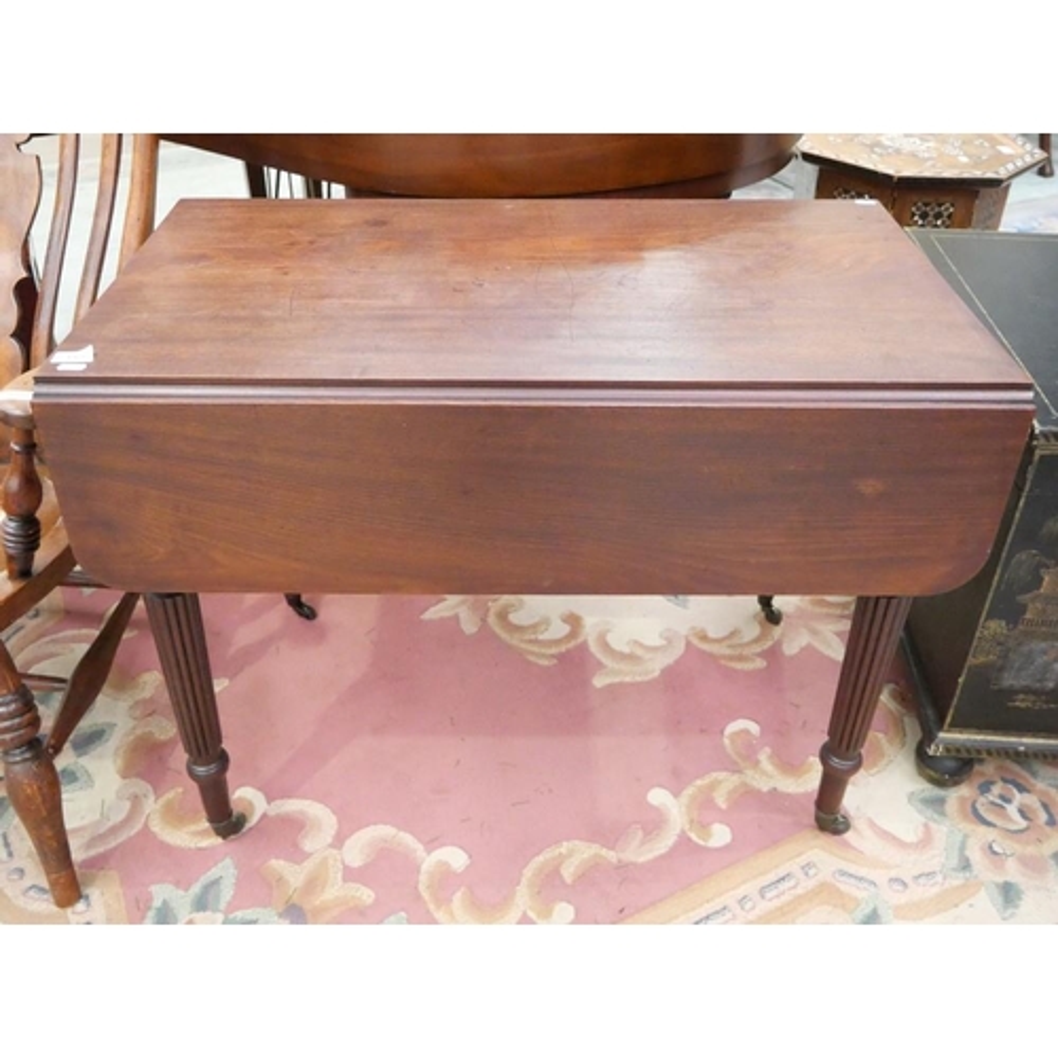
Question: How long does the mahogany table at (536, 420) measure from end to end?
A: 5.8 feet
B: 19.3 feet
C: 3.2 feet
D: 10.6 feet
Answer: C

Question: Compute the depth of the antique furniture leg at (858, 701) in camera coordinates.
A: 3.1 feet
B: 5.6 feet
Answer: B

